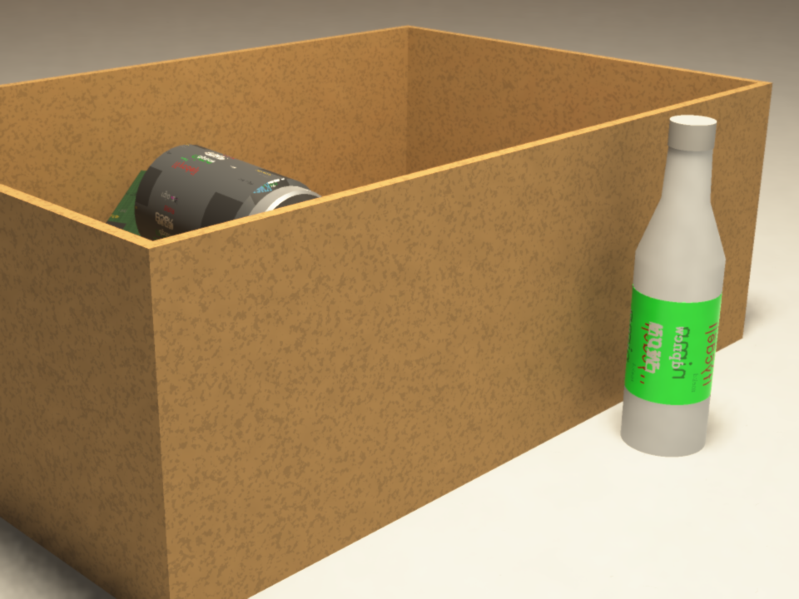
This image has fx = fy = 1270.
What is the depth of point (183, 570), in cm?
67.2
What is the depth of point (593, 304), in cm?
89.8
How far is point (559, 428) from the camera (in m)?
0.908
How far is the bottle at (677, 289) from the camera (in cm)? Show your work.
True span ≈ 23.5 cm
Edge pixels: (663, 455), (692, 116)
Apparent span = √((692 − 663)² + (455 − 116)²) = 340 px
Depth = focal length × true span / apparent span = 1270 × 23.5 / 340 = 87.8 cm
